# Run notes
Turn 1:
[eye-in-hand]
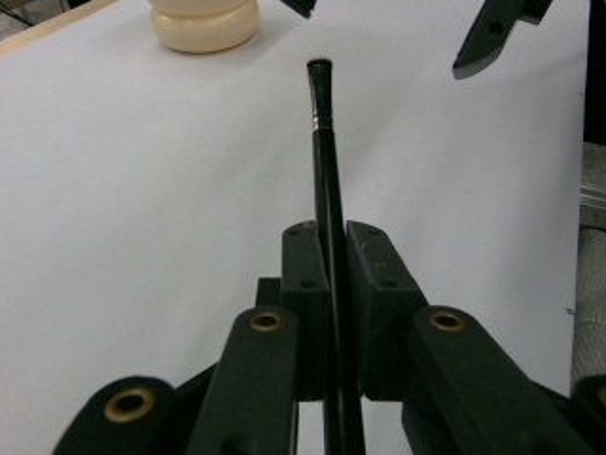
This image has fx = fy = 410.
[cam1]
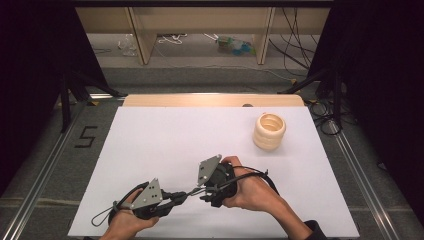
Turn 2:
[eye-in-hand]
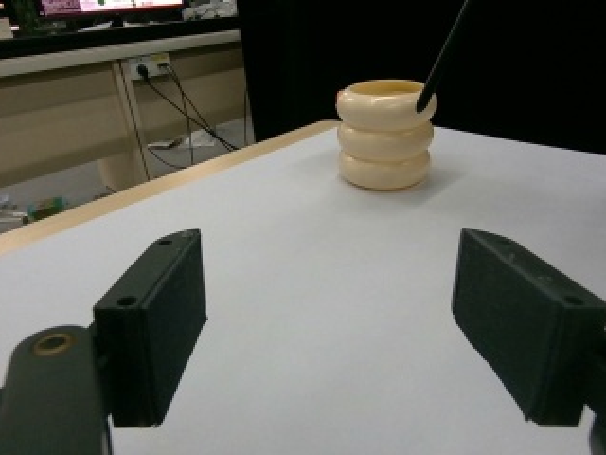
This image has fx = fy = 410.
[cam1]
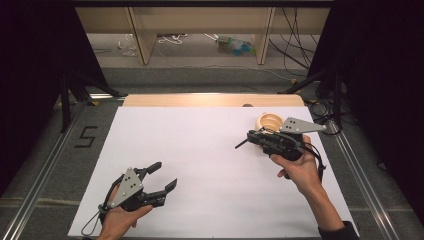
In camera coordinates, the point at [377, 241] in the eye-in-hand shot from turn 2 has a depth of 36.1 centimeters.
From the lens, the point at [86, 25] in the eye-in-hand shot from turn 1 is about 43.2 centimeters away.
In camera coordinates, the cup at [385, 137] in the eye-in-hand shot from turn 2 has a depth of 41.1 centimeters.
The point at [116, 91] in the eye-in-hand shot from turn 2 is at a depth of 157.3 centimeters.
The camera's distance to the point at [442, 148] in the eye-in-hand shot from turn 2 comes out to 54.3 centimeters.
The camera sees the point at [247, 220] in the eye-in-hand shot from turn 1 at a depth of 22.9 centimeters.
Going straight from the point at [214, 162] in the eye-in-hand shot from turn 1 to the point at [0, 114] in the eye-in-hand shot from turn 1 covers 18.9 centimeters.
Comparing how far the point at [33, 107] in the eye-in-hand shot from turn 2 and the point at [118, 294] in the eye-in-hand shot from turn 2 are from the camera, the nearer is the point at [118, 294] in the eye-in-hand shot from turn 2.
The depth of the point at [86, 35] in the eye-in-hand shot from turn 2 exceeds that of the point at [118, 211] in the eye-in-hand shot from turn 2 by 96.5 centimeters.
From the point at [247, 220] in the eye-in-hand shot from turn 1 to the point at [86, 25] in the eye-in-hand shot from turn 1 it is 35.4 centimeters.
